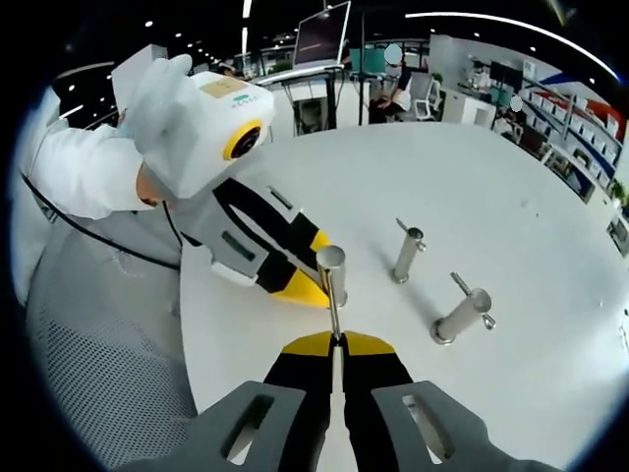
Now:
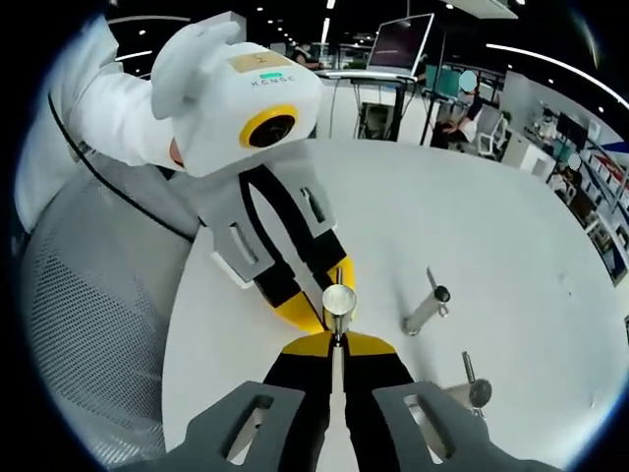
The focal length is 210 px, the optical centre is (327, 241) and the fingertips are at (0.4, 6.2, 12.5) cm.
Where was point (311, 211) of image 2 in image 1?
[280, 203]
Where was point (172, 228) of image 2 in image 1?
[158, 261]
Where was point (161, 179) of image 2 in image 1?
[133, 220]
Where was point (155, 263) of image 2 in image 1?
[151, 300]
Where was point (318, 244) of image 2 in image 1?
[295, 228]
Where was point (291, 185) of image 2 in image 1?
[257, 187]
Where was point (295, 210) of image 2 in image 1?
[268, 206]
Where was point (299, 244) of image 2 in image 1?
[277, 236]
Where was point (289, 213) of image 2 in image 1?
[264, 210]
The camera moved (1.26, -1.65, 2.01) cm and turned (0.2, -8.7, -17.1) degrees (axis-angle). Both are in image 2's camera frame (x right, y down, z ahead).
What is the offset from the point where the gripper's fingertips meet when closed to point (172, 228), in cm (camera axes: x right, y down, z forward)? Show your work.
Same point in image 1: (158, 261)
Lens distortion: too large to triangulate
Depth ≈ 21.2 cm
Right of the camera ≈ -19.7 cm
Down from the camera ≈ -1.7 cm
From the fingertips = (right, down, depth) - fingertips = (-19.7, -1.7, 21.2) - (0.4, 6.2, 12.5) = (-20.1, -7.9, 8.7) cm
Would the fingertips close on that exact spot? no
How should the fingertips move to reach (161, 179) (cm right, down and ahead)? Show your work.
Same point in image 1: (133, 220)
Lens distortion: too large to triangulate
Depth ≈ 19.1 cm
Right of the camera ≈ -20.6 cm
Down from the camera ≈ -7.7 cm
From the fingertips = (right, down, depth) - fingertips = (-20.6, -7.7, 19.1) - (0.4, 6.2, 12.5) = (-21.0, -13.9, 6.6) cm
Would the fingertips close on that exact spot? no
